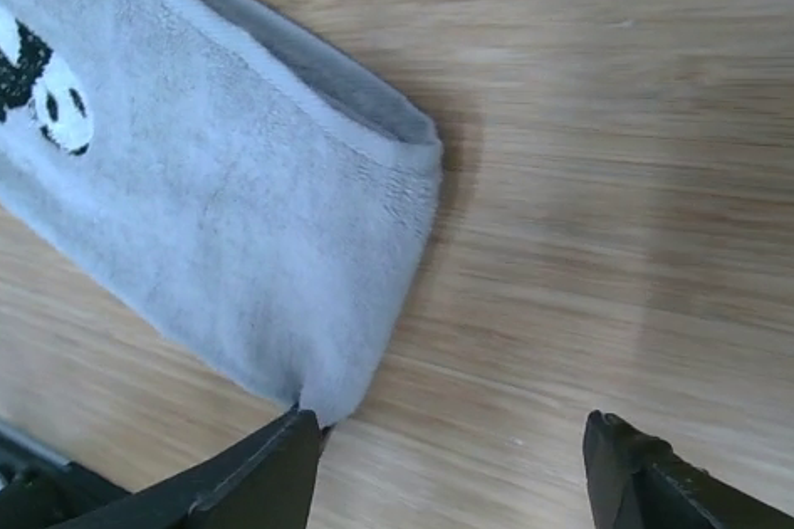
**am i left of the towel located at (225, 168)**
nope

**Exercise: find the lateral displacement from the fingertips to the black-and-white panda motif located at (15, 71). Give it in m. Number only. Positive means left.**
0.158

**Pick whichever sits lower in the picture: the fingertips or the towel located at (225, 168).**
the fingertips

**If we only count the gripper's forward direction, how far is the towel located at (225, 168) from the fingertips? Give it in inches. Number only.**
3.5

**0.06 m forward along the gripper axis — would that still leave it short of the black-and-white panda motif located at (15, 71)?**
yep

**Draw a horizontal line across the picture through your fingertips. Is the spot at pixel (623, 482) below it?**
yep

